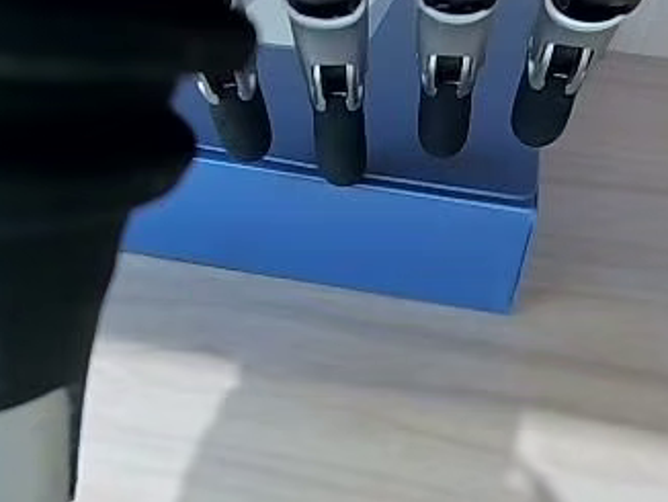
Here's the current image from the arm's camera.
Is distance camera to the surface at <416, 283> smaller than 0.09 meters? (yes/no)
no

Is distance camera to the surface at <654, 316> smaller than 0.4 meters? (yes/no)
yes

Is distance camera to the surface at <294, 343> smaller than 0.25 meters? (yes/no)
yes

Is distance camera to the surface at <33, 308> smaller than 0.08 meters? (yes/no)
yes

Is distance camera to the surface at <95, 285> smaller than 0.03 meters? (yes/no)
no

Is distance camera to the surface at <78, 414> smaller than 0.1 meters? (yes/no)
yes

